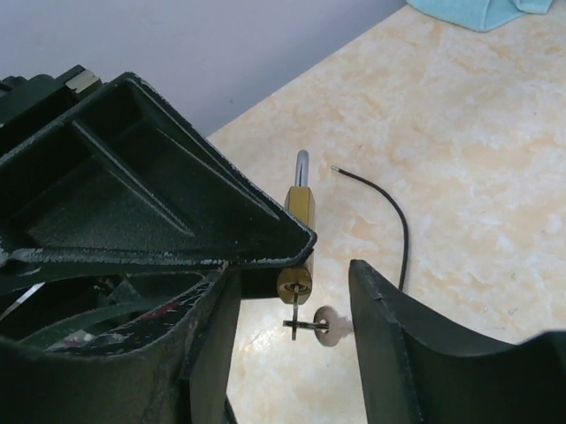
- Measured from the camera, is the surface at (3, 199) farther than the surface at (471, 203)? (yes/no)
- no
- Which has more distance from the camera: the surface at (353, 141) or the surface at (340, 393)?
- the surface at (353, 141)
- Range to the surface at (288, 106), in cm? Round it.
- ~65 centimeters
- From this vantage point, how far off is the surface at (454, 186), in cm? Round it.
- ~46 centimeters
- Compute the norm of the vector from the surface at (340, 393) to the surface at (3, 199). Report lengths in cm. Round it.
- ~37 centimeters
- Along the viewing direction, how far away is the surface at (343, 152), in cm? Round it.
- ~55 centimeters
